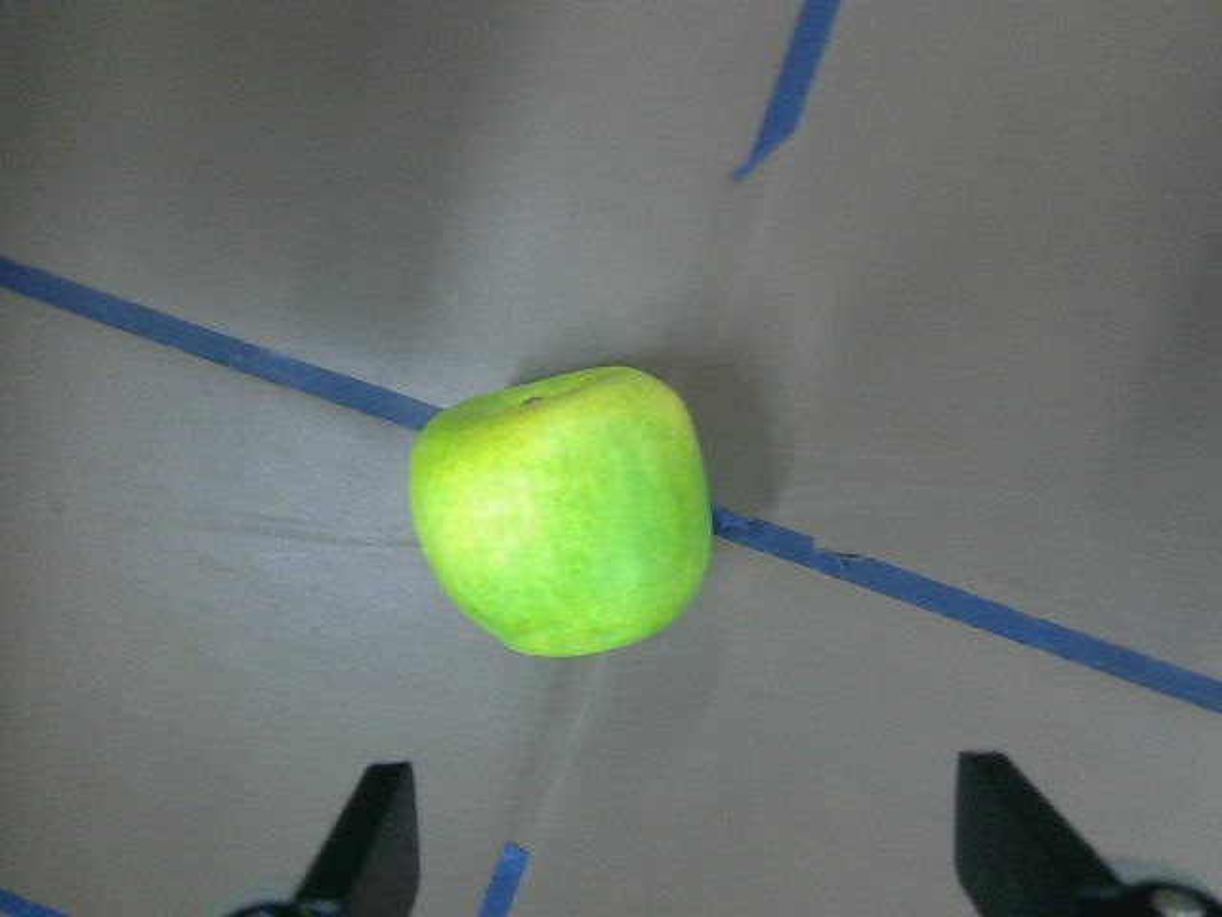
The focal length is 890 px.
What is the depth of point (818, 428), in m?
0.27
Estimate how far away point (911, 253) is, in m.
0.26
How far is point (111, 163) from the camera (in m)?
0.27
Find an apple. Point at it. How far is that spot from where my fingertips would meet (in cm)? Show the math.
Where the fingertips would meet: at (681, 780), depth ≈ 16.0 cm
Apple: at (562, 516), depth ≈ 21.2 cm
Ahead = object depth − fingertip depth = 21.2 − 16.0 = 5.2 cm
Right of the fingertips ≈ -2.4 cm
Down from the fingertips ≈ -4.5 cm
Total distance = √(ahead² + right² + down²) = √(5.2² + (-2.4)² + (-4.5)²) = 7.3 cm
